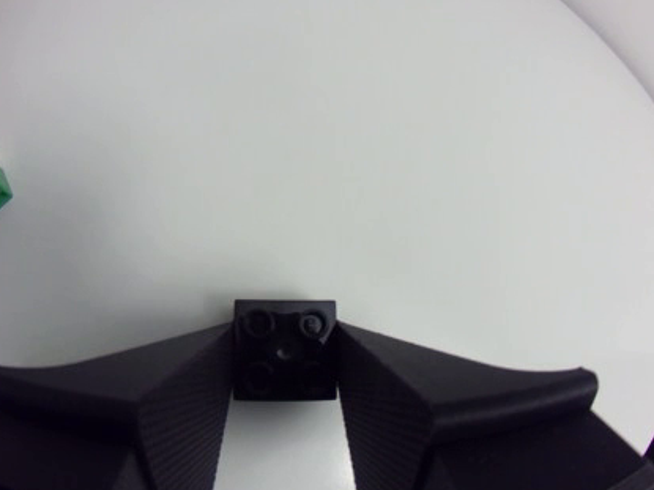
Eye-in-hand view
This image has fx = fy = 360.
Prompt: Distance, the surface at (278, 5) to the black brick at (286, 350) (cm)? Roughly is fine.
Response: 18

Prompt: Estimate how far the surface at (234, 38) lies from the surface at (468, 76) in the physical scene. (in cm) Roughly is fine.
Response: 14

Prompt: Tell me the distance from the camera to the black brick at (286, 350). (in cm) Roughly is fine.
Response: 11

